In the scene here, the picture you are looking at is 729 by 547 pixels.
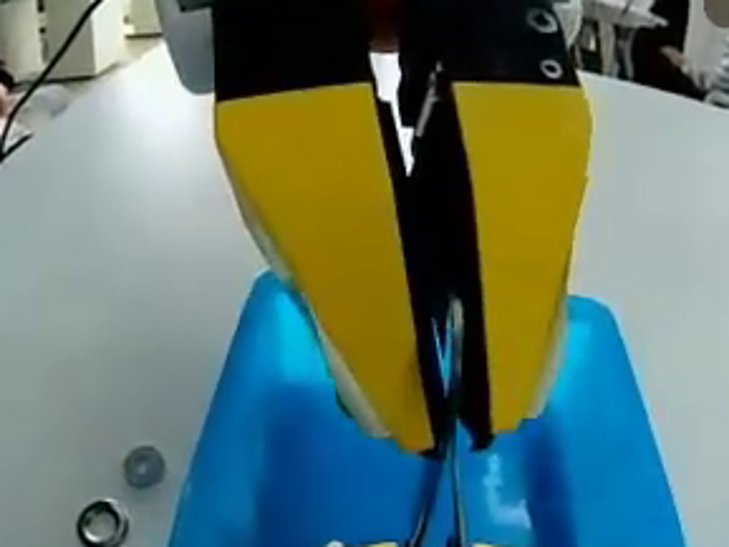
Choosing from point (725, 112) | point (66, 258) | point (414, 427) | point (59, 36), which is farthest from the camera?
point (59, 36)

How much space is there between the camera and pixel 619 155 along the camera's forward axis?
42.5 centimetres

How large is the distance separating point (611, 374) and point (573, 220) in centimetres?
10.9

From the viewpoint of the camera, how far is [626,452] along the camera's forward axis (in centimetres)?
13.5

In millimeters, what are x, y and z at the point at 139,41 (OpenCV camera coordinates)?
(-1728, -1741, 3501)

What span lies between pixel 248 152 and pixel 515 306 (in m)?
0.039

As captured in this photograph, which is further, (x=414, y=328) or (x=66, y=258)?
(x=66, y=258)

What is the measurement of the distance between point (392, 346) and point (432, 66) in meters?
0.042

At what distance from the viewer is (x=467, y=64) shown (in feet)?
0.233

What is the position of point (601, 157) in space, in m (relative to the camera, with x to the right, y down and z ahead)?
(0.198, -0.102, 0.413)

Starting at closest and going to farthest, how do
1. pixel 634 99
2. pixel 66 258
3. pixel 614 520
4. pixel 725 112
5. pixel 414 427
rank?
pixel 414 427, pixel 614 520, pixel 66 258, pixel 634 99, pixel 725 112

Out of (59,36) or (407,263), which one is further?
(59,36)

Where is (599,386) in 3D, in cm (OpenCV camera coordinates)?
(7.7, 3.7, 16.0)

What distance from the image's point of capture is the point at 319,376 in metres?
0.196

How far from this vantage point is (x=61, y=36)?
2738 mm

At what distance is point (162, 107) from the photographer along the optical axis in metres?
0.445

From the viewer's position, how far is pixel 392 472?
174 millimetres

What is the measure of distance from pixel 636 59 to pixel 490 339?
242.1 cm

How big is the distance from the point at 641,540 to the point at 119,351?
209mm

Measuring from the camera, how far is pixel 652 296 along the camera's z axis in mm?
264

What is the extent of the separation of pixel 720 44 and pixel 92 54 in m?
3.325

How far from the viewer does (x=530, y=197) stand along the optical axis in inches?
2.64

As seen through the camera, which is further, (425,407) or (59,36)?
(59,36)
